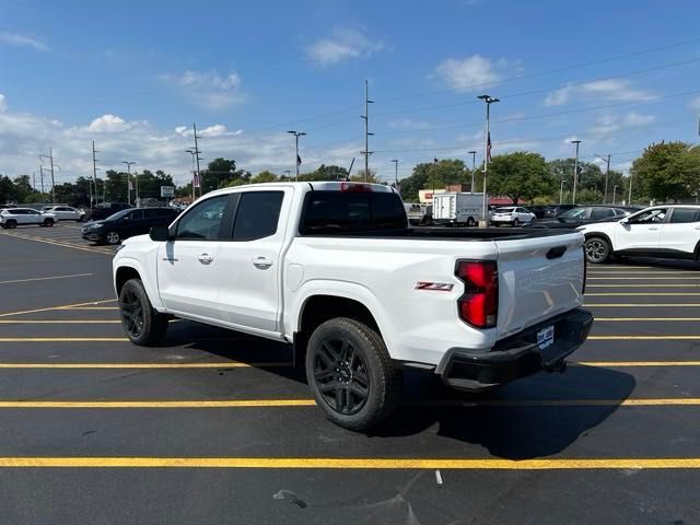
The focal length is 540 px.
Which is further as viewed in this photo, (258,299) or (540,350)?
(258,299)

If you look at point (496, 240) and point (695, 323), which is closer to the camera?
point (496, 240)

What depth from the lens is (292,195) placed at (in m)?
4.55

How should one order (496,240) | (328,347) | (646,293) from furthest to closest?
(646,293)
(328,347)
(496,240)

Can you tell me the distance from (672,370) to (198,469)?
4655 mm

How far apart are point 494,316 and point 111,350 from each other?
4.82 metres

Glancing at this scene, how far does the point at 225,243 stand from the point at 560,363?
303 centimetres

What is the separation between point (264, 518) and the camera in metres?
2.94

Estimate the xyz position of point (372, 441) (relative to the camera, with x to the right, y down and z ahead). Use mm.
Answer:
(162, 1294, 3914)

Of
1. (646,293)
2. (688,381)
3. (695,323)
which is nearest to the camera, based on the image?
(688,381)

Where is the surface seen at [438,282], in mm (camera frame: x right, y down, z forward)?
(544, 125, 3342)

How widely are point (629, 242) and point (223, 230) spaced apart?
12708 mm

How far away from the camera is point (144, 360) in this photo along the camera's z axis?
19.4 feet

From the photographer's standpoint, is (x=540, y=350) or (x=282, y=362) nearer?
(x=540, y=350)

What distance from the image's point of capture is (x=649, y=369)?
5.49 metres

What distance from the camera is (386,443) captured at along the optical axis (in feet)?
12.7

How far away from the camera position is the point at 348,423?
13.1 feet

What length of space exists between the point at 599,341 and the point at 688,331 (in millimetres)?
1501

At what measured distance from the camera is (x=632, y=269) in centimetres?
1397

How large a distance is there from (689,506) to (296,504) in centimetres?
220

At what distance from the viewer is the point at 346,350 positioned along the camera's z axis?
3969 mm

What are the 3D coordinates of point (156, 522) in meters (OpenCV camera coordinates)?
(-1.04, 1.40, 2.90)

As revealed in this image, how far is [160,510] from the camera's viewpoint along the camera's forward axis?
3023 millimetres
